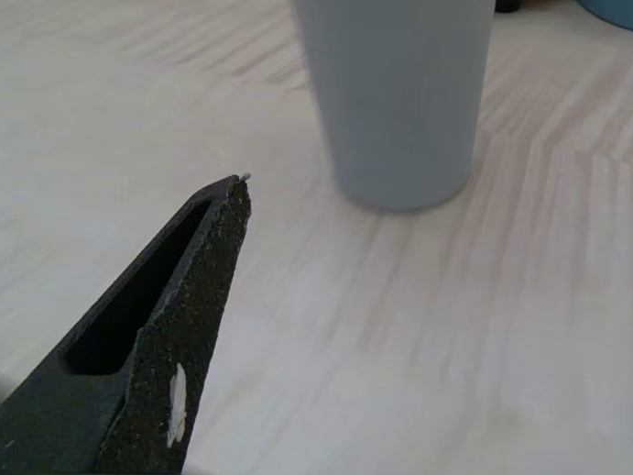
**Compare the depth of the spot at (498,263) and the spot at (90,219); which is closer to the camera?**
the spot at (498,263)

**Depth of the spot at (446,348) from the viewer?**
approximately 8.1 inches

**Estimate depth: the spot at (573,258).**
approximately 8.9 inches

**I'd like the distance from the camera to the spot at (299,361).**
approximately 8.4 inches

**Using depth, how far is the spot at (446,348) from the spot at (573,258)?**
approximately 2.6 inches

